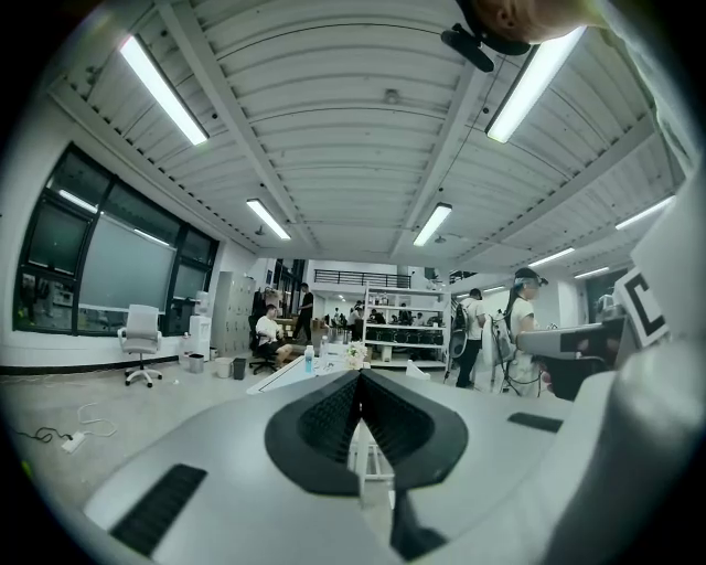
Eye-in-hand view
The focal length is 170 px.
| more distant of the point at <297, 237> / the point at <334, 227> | The point at <297, 237>. |
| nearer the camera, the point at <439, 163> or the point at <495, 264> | The point at <439, 163>. |
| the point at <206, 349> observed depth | 8 ft. |
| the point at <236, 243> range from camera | 12 ft. |
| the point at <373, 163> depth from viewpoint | 5 ft. |
